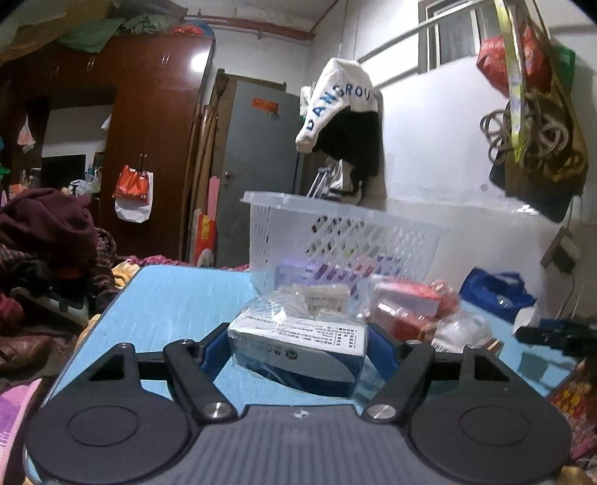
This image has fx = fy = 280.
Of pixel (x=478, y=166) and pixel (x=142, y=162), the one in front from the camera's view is pixel (x=478, y=166).
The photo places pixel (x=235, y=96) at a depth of 8 ft.
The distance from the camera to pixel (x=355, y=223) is 1 ft.
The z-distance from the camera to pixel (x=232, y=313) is 1 ft.
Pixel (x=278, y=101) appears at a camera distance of 8 ft.
